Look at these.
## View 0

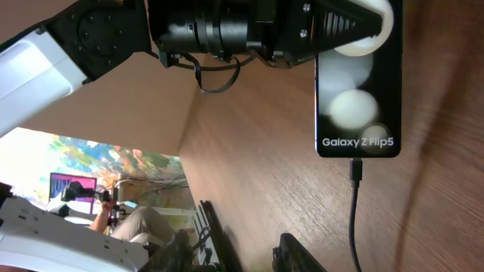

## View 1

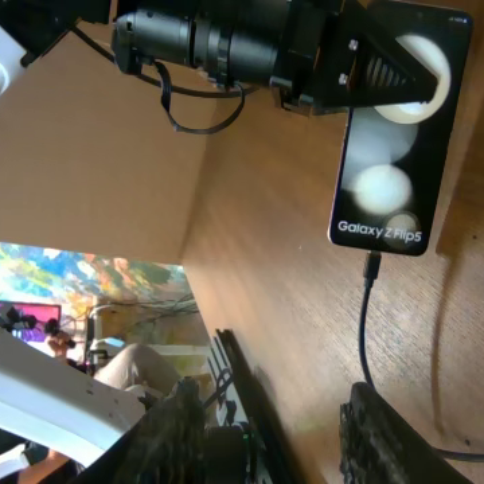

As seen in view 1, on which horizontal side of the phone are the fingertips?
Left
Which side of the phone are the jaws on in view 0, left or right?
Left
